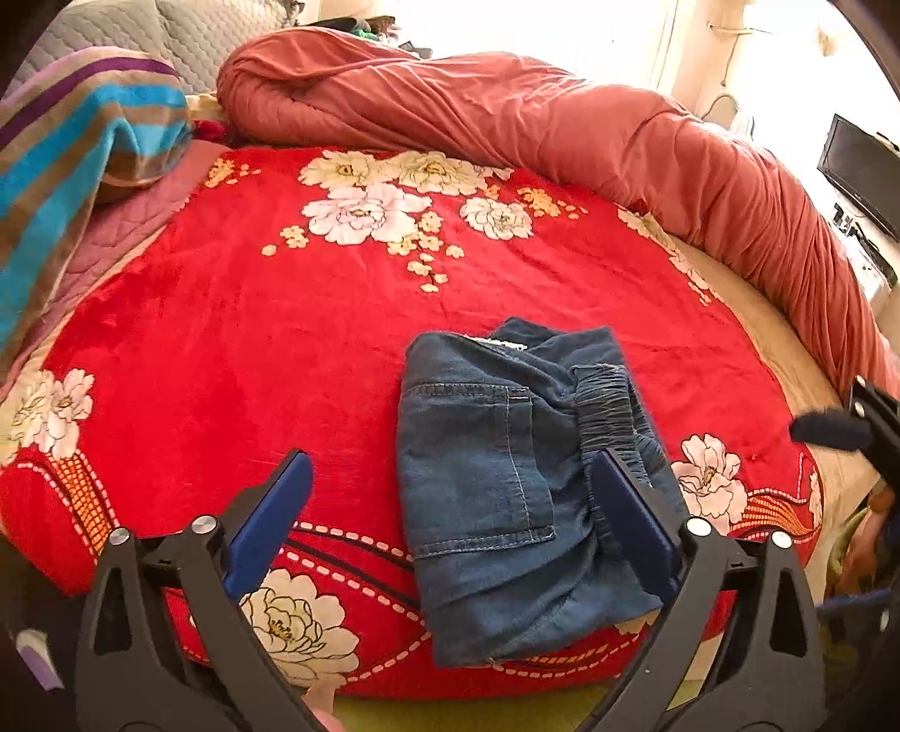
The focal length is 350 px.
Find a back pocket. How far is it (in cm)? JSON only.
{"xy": [473, 486], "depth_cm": 16.7}
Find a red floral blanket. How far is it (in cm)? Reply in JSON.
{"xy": [260, 329], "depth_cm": 25.8}
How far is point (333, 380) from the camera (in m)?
0.238
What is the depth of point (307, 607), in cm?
14.0
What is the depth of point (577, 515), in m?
0.154
